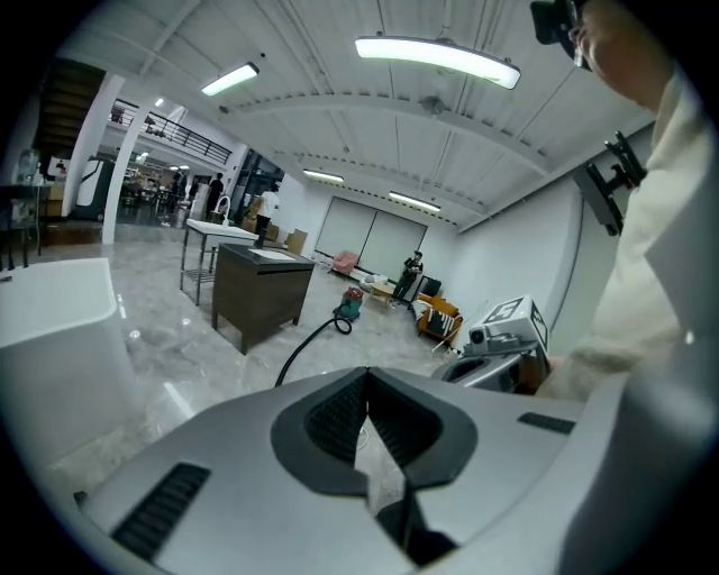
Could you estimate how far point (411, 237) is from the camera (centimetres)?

534.2

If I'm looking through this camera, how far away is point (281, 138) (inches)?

114.9

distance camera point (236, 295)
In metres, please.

1.055

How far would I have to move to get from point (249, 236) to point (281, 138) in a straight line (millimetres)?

3134

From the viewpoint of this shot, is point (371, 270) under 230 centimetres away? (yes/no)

No

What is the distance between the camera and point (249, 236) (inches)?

65.9

